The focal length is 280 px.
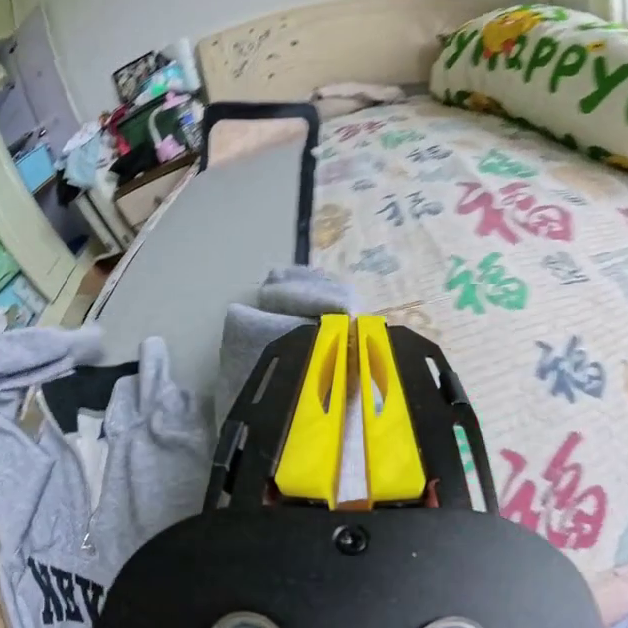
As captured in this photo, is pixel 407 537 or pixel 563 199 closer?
pixel 407 537

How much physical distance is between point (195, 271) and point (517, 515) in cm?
61.9

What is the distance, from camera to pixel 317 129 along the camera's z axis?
1.056 meters

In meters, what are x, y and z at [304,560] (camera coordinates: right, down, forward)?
(-0.003, 0.045, 0.040)

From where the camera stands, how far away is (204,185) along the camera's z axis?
0.930 metres

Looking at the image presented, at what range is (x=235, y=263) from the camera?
1.706ft

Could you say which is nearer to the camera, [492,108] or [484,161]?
[484,161]

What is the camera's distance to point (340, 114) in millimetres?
1140

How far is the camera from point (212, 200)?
0.791m

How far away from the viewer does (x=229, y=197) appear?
764 mm

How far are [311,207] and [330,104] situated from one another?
90.1 centimetres

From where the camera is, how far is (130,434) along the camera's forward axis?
1.035 feet

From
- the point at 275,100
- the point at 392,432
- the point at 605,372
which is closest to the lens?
the point at 392,432

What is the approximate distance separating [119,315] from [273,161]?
2.241 ft

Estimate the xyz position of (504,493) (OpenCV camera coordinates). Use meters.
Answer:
(0.169, 0.165, 0.187)

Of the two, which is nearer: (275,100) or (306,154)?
(306,154)

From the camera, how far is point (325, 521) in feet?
0.152

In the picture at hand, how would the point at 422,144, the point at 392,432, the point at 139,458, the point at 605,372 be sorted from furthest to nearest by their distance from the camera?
the point at 422,144 → the point at 139,458 → the point at 605,372 → the point at 392,432

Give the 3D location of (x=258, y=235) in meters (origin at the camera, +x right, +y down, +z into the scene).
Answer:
(-0.115, -0.159, 0.565)

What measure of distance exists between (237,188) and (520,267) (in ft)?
2.527

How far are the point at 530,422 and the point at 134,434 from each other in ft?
1.532

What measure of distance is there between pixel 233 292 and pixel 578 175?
87.0cm

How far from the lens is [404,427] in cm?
6.8
